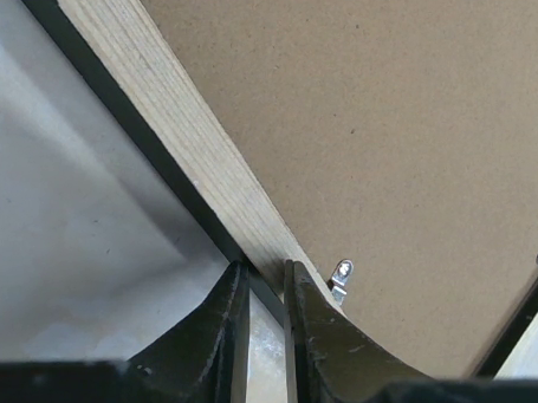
### my fingertips and the board at column 429, row 66: how far apart? Report lengths in cm.
10.1

### whats the distance to the small metal clip at column 343, row 271 from the gripper fingers
Report lengths in cm.
4.5

